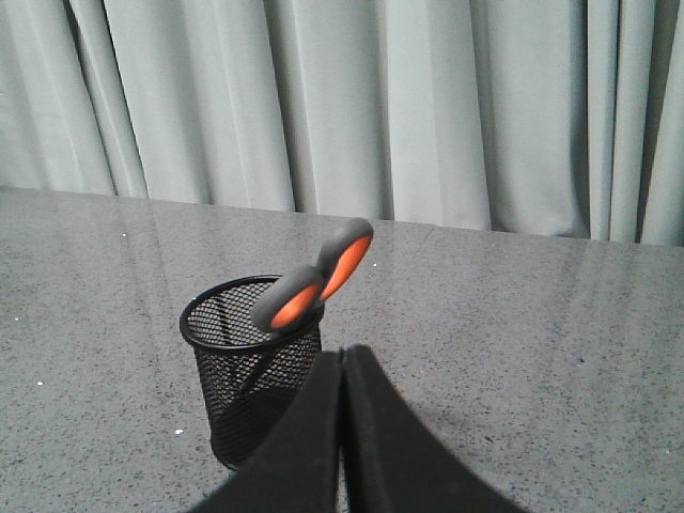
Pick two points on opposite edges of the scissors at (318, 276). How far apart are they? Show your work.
Real size ≈ 7.2 cm
Endpoints: (258, 328), (372, 231)
Size in pixels = √((372 - 258)² + (328 - 231)²) = 150 px
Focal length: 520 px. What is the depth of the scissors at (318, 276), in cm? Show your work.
Distance from the camera = focal length · real size / size in pixels = 520 · 7.2 / 150 = 25.0 cm
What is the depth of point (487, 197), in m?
0.666
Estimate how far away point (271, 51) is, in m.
0.708
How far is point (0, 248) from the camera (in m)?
0.706
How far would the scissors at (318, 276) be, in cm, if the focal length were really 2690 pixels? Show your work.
Distance from the camera = focal length · real size / size in pixels = 2690 · 7.2 / 150 = 129.1 cm
